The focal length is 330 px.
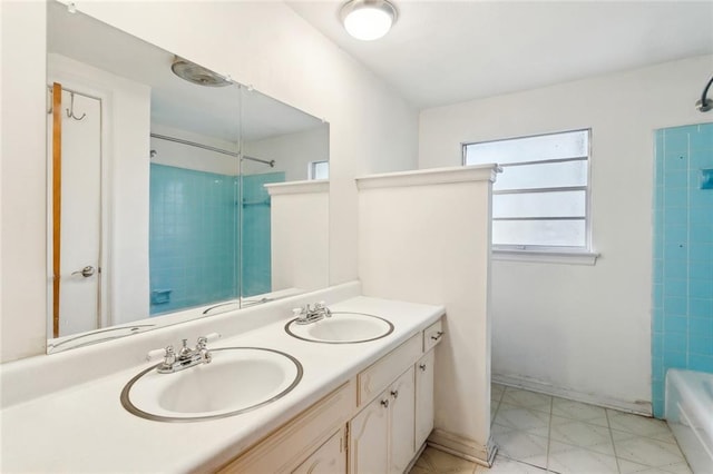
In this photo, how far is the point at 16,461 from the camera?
0.61 metres

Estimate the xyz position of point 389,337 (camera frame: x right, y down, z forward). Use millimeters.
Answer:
(131, 403, 1328)

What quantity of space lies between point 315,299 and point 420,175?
899mm

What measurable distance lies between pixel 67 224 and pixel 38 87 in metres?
0.36

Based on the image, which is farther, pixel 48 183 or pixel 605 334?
pixel 605 334

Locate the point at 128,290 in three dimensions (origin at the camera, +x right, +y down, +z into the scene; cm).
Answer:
(-74, 18, 108)

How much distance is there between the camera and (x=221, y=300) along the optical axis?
4.43 feet

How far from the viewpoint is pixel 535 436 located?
197cm

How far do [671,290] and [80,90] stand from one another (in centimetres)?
311

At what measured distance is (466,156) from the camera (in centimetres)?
285

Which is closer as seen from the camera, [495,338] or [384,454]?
[384,454]

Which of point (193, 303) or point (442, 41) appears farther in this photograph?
point (442, 41)

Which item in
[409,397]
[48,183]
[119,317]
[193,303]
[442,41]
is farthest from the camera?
[442,41]

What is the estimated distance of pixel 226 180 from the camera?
1398 mm

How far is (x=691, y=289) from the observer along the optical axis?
205 centimetres

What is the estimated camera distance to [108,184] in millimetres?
1025

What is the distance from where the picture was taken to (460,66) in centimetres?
219

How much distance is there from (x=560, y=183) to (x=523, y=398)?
5.29 feet

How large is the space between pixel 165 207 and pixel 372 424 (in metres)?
1.09

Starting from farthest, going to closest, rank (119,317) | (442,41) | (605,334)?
(605,334), (442,41), (119,317)

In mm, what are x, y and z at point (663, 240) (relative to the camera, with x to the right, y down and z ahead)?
(1954, 25, 2115)

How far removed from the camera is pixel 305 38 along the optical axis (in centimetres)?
171

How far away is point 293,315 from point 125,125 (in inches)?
39.7
